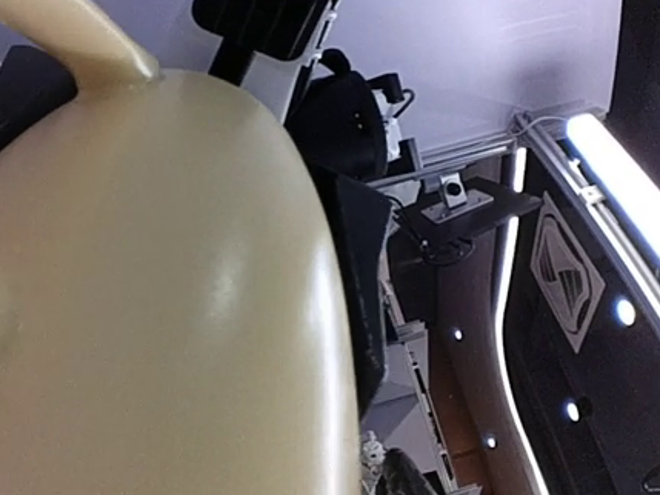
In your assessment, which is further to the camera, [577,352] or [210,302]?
[577,352]

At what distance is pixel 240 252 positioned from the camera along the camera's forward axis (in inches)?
2.72

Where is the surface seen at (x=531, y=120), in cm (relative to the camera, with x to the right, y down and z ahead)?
(35.2, -21.3, 88.3)

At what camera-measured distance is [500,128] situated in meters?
0.90

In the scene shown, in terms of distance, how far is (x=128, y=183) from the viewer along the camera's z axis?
0.226 feet

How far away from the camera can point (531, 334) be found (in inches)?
182.18

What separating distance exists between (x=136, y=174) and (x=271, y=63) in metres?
0.10

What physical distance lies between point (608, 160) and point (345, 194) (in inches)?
28.29

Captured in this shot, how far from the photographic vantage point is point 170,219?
0.221 feet

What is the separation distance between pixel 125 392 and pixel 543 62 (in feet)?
2.99

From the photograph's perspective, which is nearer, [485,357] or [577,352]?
[577,352]

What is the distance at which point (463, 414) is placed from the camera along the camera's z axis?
193.58 inches

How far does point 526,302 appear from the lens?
4515mm

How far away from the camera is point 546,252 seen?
3.96 metres

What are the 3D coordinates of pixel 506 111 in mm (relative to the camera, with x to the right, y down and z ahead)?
(306, -227, 879)

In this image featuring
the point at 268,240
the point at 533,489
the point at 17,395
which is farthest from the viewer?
the point at 533,489

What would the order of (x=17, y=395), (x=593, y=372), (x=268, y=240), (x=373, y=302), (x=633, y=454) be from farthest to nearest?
(x=593, y=372), (x=633, y=454), (x=373, y=302), (x=268, y=240), (x=17, y=395)

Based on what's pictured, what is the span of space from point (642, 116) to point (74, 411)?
363.5 cm

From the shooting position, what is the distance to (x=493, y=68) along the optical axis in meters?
0.81

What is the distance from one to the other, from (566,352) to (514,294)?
683 millimetres

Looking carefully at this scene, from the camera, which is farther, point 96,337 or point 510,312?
point 510,312

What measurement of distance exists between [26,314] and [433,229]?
88.2 centimetres

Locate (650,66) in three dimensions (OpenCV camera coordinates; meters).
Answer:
(1.972, -1.045, 2.793)
